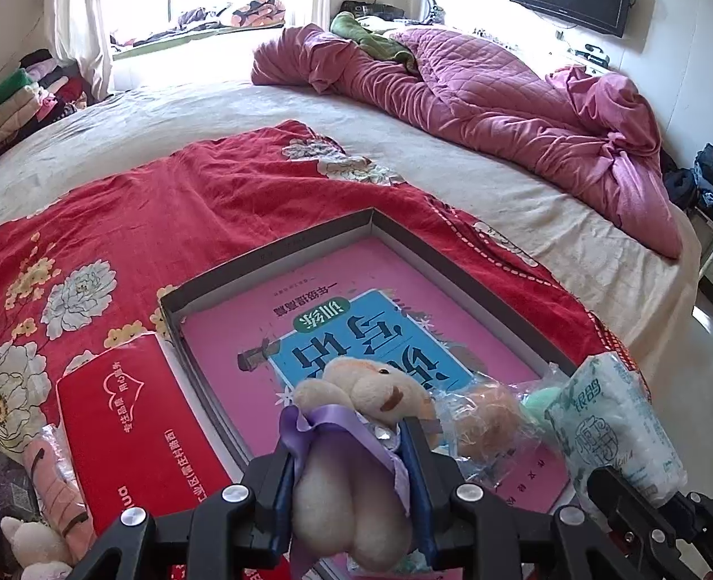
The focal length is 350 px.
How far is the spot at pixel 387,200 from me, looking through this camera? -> 15.5 inches.
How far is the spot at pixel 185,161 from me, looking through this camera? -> 19.0 inches.
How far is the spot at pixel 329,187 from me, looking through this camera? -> 15.7 inches.
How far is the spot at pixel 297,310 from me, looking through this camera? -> 11.0 inches.
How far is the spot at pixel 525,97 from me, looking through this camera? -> 24.6 inches.
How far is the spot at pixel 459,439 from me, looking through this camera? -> 6.6 inches.
